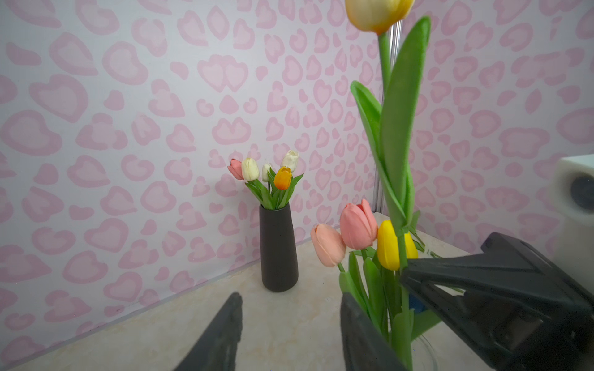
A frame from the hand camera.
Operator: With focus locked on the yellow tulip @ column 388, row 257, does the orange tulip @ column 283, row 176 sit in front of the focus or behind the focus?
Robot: Behind the focus
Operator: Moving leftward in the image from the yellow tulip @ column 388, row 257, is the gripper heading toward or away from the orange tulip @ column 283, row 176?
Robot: Toward
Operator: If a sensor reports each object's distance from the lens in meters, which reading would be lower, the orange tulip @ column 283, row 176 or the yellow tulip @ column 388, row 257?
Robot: The yellow tulip
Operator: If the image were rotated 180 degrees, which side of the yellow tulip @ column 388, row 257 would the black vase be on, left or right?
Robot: Right
